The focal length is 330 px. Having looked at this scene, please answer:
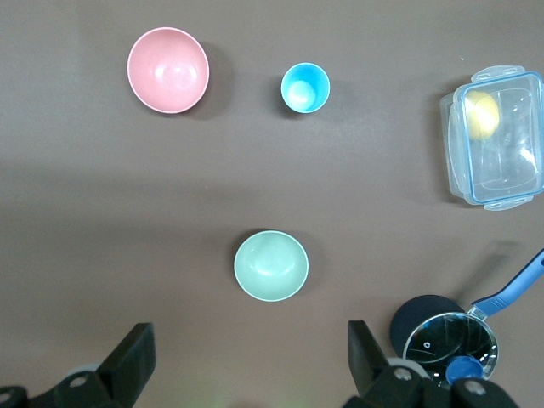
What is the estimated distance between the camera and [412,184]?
24.51 inches

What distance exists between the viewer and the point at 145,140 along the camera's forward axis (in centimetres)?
61.3

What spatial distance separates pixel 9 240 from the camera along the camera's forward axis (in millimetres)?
647

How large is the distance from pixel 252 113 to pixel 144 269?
37.2 centimetres

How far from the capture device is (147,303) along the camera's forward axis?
667 millimetres

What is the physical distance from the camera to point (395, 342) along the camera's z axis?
0.64 m

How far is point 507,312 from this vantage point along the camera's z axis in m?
0.66

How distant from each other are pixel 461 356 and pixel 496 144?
1.247 feet

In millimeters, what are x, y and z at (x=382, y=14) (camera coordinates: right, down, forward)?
(191, -335, 572)

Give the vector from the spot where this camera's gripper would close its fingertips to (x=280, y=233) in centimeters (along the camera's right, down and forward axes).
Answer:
(2.2, -0.7, 46.2)

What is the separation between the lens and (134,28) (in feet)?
1.90

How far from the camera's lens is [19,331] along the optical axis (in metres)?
0.68

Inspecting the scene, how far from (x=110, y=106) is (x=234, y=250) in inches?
13.95

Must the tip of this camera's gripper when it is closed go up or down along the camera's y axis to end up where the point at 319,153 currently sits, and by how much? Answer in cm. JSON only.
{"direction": "up", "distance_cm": 15.7}

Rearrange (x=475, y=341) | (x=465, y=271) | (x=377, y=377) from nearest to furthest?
(x=377, y=377), (x=475, y=341), (x=465, y=271)

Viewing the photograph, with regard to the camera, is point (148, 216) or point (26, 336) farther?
point (26, 336)

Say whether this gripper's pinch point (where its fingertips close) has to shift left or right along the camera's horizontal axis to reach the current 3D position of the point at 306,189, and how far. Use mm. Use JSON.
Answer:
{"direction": "right", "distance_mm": 72}

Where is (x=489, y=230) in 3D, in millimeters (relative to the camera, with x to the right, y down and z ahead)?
(419, 50, 636)

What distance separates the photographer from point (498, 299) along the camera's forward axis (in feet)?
1.89

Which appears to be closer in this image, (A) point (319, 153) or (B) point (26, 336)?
(A) point (319, 153)

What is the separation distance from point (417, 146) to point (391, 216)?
139mm

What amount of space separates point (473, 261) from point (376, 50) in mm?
446

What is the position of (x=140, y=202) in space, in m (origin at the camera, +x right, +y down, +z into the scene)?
(-0.257, -0.005, 0.632)

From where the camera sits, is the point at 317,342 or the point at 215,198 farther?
the point at 317,342

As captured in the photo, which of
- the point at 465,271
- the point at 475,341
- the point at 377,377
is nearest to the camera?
the point at 377,377

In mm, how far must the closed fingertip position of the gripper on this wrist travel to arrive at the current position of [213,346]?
581

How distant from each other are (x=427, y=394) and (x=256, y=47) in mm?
597
